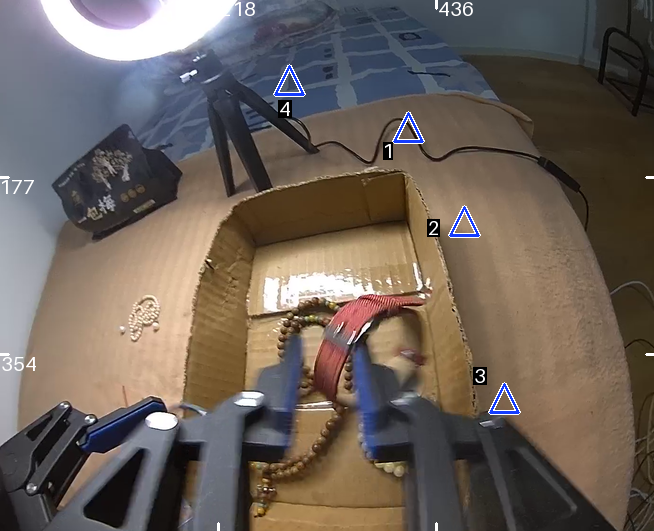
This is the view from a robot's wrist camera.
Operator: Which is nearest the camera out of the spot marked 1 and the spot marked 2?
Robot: the spot marked 2
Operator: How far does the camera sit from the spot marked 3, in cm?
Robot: 16.6cm
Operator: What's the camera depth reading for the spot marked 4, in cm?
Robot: 57.9cm
